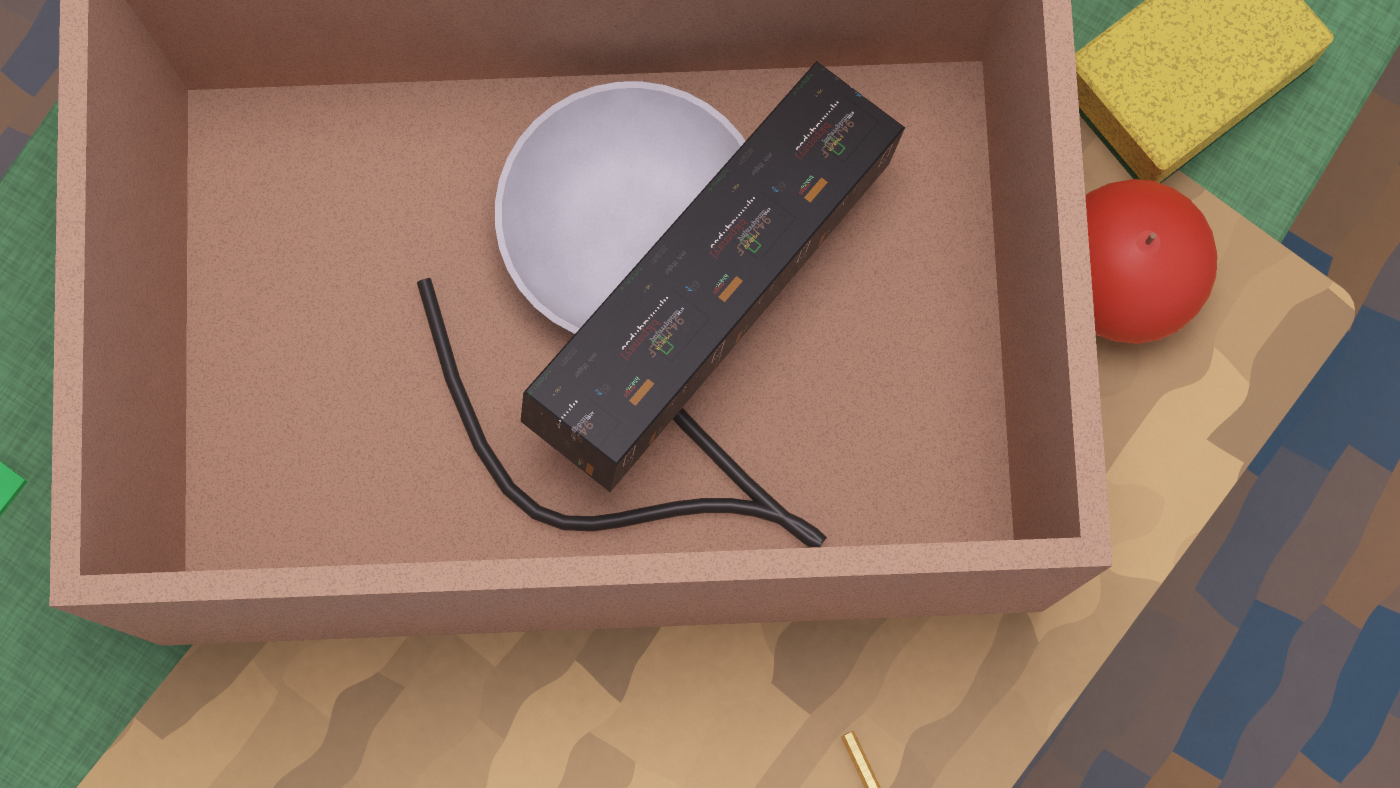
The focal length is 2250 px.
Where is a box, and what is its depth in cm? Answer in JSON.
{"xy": [710, 276], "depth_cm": 91.4}
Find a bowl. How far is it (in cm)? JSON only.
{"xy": [602, 189], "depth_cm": 100.1}
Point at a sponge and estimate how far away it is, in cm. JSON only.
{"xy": [1190, 75], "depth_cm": 98.0}
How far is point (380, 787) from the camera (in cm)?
95.8
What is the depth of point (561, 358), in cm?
89.5
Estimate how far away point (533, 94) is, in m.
1.01
